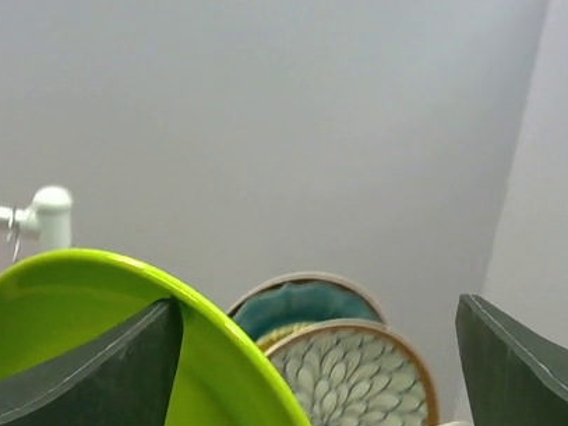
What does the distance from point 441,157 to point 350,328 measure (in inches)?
16.36

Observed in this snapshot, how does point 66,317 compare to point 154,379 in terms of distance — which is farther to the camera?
point 66,317

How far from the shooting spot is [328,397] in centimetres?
47.7

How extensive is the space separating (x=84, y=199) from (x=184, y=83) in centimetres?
22.7

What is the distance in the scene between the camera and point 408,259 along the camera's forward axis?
2.737 ft

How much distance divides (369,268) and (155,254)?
1.073ft

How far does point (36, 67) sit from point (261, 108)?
0.305 m

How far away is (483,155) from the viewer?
2.575ft

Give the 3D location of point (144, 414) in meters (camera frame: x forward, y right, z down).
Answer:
(0.122, -0.030, 0.044)

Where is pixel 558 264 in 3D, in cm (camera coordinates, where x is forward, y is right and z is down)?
(63.1, 33.3, 6.2)

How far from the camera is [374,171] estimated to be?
0.795 metres

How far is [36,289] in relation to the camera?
0.569ft

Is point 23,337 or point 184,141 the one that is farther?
point 184,141

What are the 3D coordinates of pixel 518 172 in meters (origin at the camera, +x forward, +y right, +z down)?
(0.767, 0.340, -0.059)

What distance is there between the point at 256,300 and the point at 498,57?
1.632ft

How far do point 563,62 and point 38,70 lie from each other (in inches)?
27.29

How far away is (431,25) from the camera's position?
0.735m

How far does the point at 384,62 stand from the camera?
2.460ft

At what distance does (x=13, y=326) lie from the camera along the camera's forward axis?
183 mm

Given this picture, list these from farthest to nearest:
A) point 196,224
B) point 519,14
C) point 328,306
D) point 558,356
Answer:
point 196,224 > point 519,14 > point 328,306 > point 558,356

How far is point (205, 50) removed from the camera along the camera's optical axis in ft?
2.492

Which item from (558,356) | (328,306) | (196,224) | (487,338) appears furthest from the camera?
(196,224)

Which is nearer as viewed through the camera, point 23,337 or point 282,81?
point 23,337
